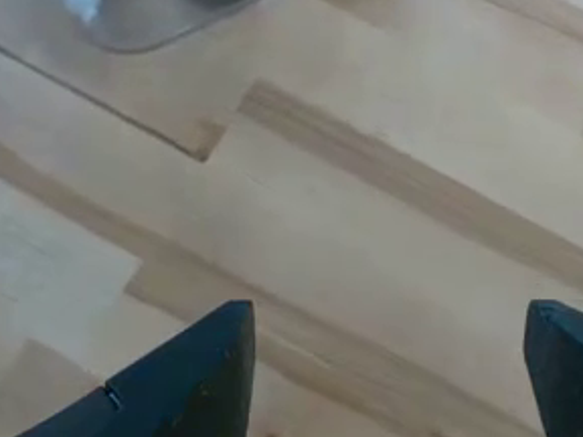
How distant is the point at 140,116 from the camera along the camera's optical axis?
268 millimetres

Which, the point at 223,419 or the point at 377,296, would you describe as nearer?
the point at 223,419

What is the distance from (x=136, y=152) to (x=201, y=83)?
0.126ft

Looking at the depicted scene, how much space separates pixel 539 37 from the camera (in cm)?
27.8

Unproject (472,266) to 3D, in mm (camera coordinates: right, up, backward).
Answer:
(71, -19, -252)

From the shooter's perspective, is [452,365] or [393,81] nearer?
[452,365]

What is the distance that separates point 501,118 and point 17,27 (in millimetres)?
202

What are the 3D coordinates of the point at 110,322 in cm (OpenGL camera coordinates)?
(-6.5, -3.8, -24.6)

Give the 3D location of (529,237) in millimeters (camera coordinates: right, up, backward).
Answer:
(95, -8, -255)

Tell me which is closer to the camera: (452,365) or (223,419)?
(223,419)

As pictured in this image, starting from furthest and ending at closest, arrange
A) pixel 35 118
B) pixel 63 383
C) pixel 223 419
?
pixel 35 118 → pixel 63 383 → pixel 223 419

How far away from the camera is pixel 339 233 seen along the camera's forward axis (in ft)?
0.838

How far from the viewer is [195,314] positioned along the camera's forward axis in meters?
0.247

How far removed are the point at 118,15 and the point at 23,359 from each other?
0.141 metres

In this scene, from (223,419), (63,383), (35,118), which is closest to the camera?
(223,419)

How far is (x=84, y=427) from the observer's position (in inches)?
2.64

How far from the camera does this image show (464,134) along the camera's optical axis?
267mm

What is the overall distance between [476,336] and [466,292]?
17mm

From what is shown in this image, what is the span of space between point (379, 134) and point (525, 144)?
0.061 m

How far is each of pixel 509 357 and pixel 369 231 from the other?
0.071m

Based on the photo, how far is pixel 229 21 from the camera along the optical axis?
0.279 metres

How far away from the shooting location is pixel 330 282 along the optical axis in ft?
0.822

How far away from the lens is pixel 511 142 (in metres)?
0.266
